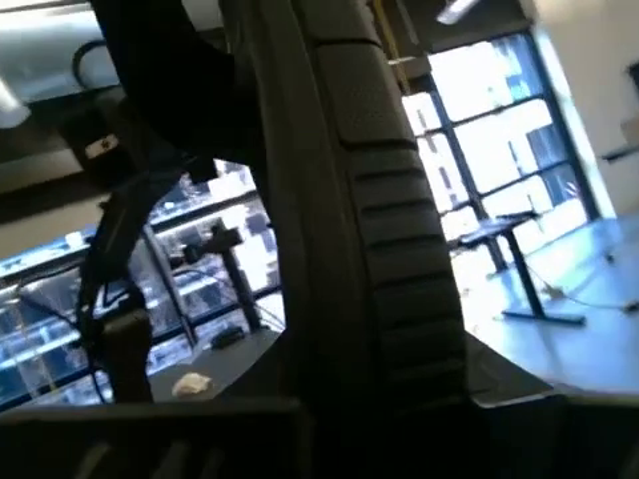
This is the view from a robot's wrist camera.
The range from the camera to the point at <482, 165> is 13.6 feet.
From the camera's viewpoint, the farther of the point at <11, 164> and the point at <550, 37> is the point at <550, 37>.
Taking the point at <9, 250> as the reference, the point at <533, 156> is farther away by 4.5 feet.
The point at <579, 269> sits 12.3 feet from the camera.
